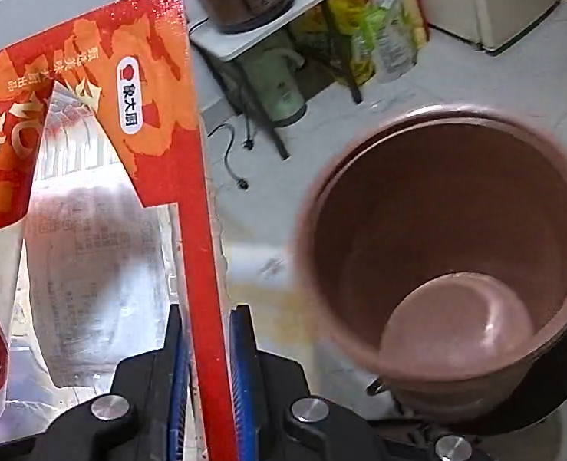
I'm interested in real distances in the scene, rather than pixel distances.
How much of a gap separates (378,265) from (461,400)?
16.5 centimetres

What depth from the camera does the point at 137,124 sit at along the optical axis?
0.327 feet

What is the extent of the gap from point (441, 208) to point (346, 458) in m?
0.451

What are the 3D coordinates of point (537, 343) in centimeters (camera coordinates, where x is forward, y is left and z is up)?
(27.3, -17.0, -7.5)

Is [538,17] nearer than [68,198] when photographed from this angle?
No

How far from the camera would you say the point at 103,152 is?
0.341ft

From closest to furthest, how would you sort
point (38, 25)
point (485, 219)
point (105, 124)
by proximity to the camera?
point (105, 124) → point (485, 219) → point (38, 25)

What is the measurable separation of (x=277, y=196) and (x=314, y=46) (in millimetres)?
550

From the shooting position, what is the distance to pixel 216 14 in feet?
3.959

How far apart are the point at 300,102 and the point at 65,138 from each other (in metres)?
1.547

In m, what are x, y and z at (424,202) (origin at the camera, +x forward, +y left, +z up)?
(0.482, -0.149, 0.027)

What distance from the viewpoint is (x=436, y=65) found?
4.971 ft

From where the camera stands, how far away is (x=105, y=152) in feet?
0.341

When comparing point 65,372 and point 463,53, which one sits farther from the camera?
point 463,53

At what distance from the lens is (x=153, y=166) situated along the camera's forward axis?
99 mm

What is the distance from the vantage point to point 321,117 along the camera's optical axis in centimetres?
157.5

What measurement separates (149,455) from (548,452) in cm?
97.6

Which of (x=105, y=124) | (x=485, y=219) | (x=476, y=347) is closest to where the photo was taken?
(x=105, y=124)

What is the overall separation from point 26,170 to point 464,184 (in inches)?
17.17

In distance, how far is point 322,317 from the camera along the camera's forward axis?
1.130ft

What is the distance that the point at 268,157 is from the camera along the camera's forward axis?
1554 mm

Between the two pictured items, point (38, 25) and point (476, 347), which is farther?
point (38, 25)

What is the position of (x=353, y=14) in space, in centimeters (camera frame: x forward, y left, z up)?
(142.4, -24.9, 69.4)
